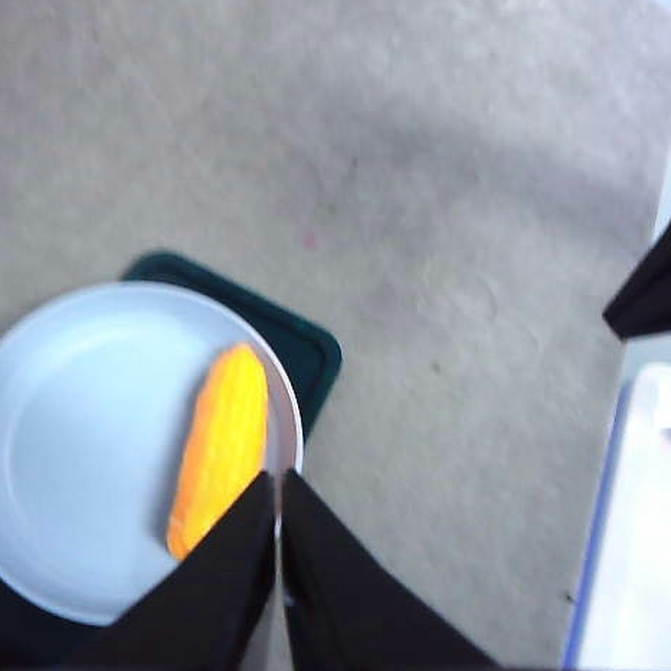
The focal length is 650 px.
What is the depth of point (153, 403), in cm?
43.1
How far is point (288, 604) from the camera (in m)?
0.111
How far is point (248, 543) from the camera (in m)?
0.092
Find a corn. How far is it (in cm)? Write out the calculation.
Pixel: (225, 448)
Edge pixels: (186, 446), (261, 462)
Size in pixels = √((261 - 186)² + (462 - 446)²) = 77 px
Actual size ≈ 4.6 cm
Depth = focal length · actual size / size in pixels = 650 · 4.6 / 77 = 38.8 cm
